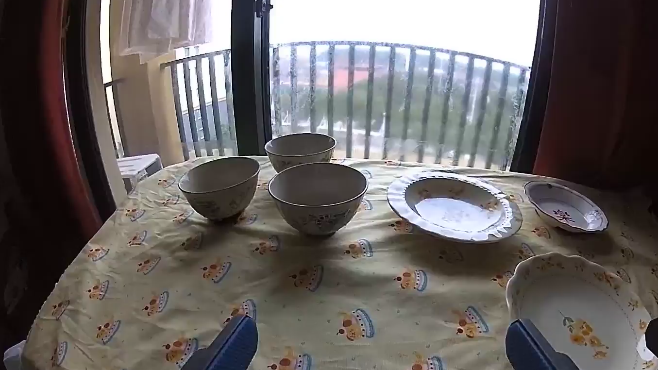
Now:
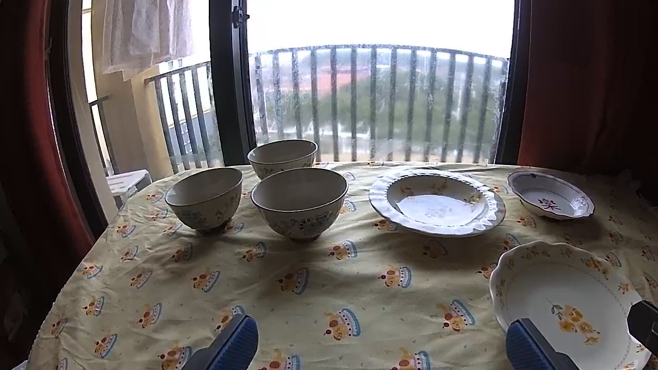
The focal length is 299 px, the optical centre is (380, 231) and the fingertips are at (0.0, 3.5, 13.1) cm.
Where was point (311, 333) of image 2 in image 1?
[323, 332]
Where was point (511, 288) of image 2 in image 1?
[526, 298]
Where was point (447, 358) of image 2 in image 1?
[460, 364]
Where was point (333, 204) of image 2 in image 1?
[353, 202]
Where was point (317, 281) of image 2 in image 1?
[332, 279]
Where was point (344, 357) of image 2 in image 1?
[357, 358]
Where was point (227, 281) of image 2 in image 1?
[238, 273]
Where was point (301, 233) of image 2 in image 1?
[317, 229]
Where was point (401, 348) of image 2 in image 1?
[415, 353]
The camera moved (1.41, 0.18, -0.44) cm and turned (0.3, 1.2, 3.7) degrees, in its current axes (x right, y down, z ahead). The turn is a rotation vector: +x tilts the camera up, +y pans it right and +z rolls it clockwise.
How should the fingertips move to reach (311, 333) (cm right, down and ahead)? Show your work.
In image 1: (323, 332)
Lens distortion: too large to triangulate
Depth ≈ 27.3 cm
Right of the camera ≈ -6.7 cm
Down from the camera ≈ 9.9 cm
From the fingertips = (right, down, depth) − fingertips = (-6.7, 9.9, 27.3) − (0.0, 3.5, 13.1) = (-6.7, 6.4, 14.2) cm
Would closing now pinch that exact spot? no
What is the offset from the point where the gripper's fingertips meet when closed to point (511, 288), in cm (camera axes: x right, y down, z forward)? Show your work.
In image 1: (526, 298)
Lens distortion: too large to triangulate
Depth ≈ 30.9 cm
Right of the camera ≈ 14.8 cm
Down from the camera ≈ 6.4 cm
From the fingertips = (right, down, depth) − fingertips = (14.8, 6.4, 30.9) − (0.0, 3.5, 13.1) = (14.8, 2.9, 17.8) cm
Would closing now pinch that exact spot? no
